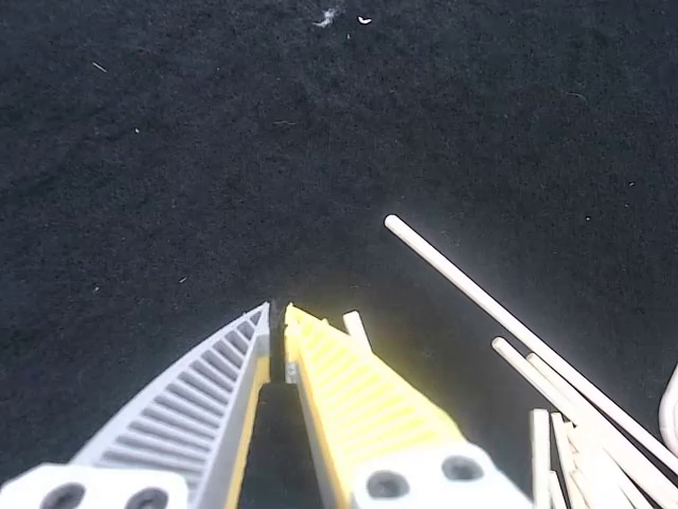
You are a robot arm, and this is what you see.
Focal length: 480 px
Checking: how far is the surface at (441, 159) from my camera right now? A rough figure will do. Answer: The surface at (441, 159) sits about 21 cm away.
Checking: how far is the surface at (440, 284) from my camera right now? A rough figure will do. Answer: The surface at (440, 284) sits about 20 cm away.
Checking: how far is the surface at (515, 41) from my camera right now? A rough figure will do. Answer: The surface at (515, 41) sits about 24 cm away.
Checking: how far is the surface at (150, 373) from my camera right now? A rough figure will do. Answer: The surface at (150, 373) sits about 16 cm away.
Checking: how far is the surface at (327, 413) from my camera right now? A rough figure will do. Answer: The surface at (327, 413) sits about 10 cm away.
